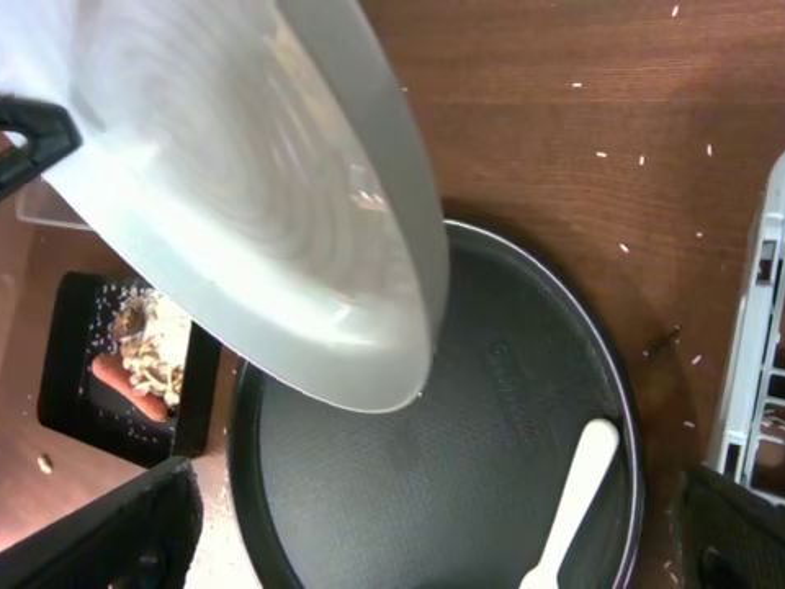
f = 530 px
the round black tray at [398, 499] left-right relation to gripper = left
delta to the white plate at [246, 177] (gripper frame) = left 0.055 m / up 0.037 m / forward 0.086 m
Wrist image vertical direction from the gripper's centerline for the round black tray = down
